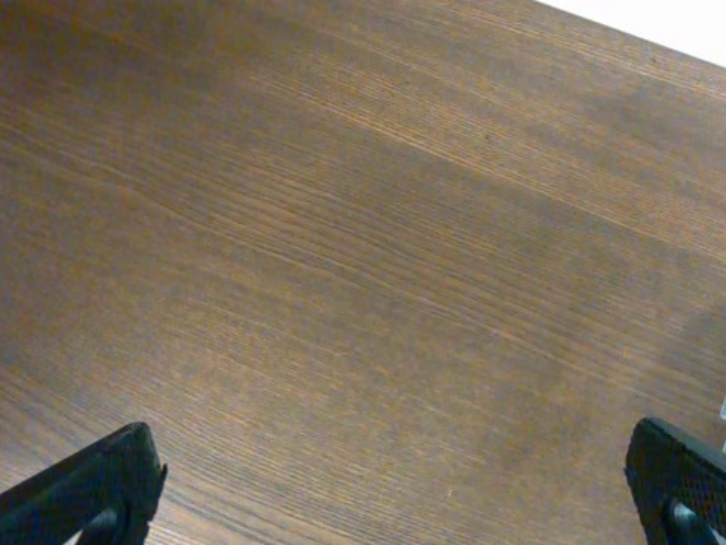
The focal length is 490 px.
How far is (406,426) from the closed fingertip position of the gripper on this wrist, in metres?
0.216

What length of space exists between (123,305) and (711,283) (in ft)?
1.266

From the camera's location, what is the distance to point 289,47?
1.181ft

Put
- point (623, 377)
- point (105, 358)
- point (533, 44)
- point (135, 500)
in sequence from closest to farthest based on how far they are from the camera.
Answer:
point (135, 500) < point (623, 377) < point (105, 358) < point (533, 44)

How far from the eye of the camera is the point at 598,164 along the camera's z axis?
329 millimetres

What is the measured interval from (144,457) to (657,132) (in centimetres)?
36.9

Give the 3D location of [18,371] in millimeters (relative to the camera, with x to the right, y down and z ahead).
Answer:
(-215, 62, 322)

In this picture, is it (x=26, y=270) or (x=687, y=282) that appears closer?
(x=687, y=282)

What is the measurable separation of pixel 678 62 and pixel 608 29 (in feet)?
0.185

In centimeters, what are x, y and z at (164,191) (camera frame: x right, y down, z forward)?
(-13.3, -5.5, 34.2)

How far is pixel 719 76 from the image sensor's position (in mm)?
337

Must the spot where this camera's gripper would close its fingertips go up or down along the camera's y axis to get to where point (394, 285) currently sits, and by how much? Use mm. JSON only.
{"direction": "up", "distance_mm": 26}

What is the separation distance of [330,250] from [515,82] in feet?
0.588

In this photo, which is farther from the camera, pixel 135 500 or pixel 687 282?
pixel 687 282

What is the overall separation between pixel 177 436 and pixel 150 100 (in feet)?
0.753

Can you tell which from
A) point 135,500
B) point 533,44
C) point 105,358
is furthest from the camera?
point 533,44

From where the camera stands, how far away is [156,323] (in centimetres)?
32.3

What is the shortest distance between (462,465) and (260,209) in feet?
0.684

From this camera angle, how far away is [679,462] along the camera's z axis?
2.97 inches

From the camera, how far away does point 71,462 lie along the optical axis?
0.079 meters

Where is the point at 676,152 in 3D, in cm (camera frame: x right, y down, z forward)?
(22.1, -8.5, 32.7)

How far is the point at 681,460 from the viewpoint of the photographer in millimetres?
75

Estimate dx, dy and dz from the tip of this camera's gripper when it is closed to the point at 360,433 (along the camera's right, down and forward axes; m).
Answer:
(-0.007, 0.065, 0.207)

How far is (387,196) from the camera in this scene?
1.091 ft

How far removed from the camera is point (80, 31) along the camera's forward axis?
0.372 metres

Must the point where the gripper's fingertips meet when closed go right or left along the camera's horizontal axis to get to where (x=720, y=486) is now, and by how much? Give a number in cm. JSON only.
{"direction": "right", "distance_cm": 4.5}
